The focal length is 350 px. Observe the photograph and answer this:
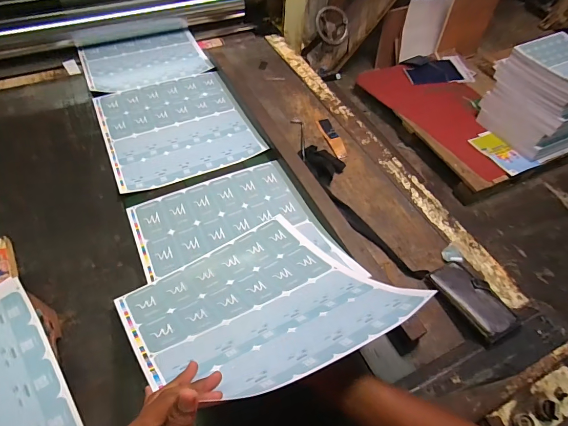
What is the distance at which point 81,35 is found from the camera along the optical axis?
43.79 inches

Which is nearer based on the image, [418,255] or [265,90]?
[418,255]

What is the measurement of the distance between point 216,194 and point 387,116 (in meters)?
1.744

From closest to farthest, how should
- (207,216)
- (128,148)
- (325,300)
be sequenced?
(325,300), (207,216), (128,148)

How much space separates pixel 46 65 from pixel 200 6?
0.527 m

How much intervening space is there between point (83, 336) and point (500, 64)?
226.7 centimetres

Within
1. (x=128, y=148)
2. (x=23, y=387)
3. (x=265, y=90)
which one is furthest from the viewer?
(x=265, y=90)

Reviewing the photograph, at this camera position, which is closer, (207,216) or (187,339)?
(187,339)

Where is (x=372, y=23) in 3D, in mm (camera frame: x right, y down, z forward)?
(566, -1216, 2250)

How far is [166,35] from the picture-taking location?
3.942 ft

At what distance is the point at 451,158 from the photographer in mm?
1830

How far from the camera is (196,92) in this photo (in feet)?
3.300

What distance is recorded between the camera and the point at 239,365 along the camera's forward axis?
0.409 m

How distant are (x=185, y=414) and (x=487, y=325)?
531 millimetres

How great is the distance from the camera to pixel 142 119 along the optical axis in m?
0.927

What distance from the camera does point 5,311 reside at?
46.6 cm

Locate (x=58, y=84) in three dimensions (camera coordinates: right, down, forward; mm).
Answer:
(-660, -377, 1025)

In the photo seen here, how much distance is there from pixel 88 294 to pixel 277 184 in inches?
17.34

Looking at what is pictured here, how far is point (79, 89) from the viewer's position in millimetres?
1010

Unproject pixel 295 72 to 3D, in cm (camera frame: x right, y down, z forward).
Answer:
(3.7, -44.3, 110.7)

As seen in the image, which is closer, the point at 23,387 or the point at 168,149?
the point at 23,387

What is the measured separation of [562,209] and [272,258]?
1.877m

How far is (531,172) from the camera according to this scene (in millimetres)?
1986
